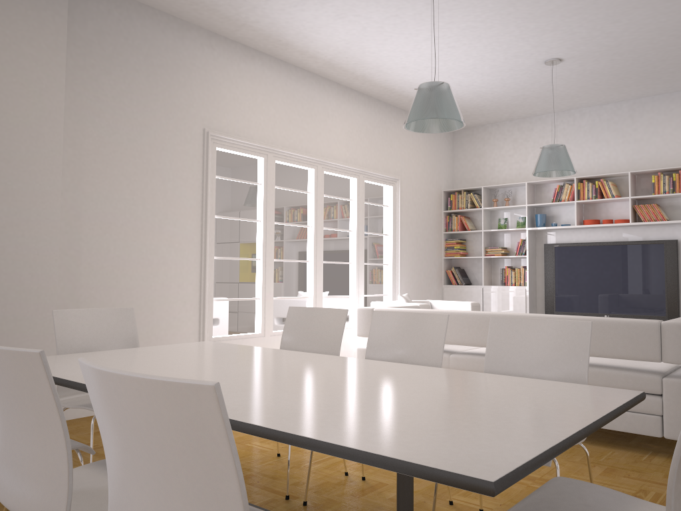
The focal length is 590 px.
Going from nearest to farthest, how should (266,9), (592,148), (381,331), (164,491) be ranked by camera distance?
(164,491)
(381,331)
(266,9)
(592,148)

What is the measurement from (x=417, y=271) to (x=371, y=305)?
1.77 m

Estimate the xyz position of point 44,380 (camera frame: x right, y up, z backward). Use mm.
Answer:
(-723, -336, -1440)

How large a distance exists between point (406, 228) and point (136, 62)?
14.5 feet

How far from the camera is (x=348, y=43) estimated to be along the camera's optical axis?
6.02m

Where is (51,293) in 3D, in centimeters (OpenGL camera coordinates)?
(-211, -36, -430)

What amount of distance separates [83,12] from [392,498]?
4.29 meters

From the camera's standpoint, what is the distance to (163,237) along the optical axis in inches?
207

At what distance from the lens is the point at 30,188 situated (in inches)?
166

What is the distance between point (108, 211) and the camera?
4.86 m

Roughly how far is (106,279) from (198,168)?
138 centimetres

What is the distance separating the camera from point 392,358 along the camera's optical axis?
3147 mm

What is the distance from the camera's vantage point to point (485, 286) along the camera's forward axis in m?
8.60

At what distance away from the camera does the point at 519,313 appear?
434cm

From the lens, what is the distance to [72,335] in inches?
124

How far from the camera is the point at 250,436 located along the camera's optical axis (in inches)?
162

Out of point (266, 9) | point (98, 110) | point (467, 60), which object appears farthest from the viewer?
point (467, 60)

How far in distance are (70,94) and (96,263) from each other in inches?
52.9

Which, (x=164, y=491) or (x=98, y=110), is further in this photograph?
(x=98, y=110)

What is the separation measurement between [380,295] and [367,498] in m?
4.94

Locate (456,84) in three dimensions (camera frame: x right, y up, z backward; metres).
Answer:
(1.43, 1.95, -7.25)

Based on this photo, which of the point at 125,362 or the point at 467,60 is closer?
the point at 125,362

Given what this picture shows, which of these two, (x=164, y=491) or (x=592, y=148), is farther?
(x=592, y=148)
